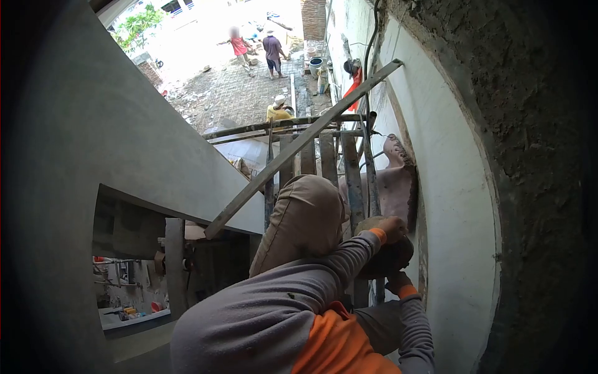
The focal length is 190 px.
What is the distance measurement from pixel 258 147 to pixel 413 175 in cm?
153.7

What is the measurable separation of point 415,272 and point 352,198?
2.097 feet

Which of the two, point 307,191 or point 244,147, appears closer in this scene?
point 307,191

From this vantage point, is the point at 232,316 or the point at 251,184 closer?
the point at 232,316

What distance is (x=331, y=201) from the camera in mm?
328

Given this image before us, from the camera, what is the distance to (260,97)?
400.0 centimetres

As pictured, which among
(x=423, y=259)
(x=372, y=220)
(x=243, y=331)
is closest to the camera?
(x=243, y=331)

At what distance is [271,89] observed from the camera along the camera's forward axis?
13.492ft

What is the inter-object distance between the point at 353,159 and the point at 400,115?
57.4 centimetres

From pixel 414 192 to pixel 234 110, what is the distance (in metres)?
4.190

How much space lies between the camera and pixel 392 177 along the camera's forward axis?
106.3 cm

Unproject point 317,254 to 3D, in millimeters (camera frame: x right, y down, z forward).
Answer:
(29, 116, 340)

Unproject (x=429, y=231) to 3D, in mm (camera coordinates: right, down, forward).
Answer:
(640, 201, 785)

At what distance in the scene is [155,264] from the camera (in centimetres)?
135.7

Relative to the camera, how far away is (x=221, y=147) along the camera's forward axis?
1.888 m

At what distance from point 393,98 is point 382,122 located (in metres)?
0.305

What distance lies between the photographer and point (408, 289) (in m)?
0.482

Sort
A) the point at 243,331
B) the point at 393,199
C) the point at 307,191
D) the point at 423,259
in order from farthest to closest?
1. the point at 393,199
2. the point at 423,259
3. the point at 307,191
4. the point at 243,331

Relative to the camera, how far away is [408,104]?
90.9cm

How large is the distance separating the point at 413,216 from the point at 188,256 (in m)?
1.830

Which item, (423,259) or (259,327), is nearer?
(259,327)

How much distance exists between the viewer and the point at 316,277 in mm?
272

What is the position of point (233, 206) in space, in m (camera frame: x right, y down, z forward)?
(-0.320, 0.072, 0.861)
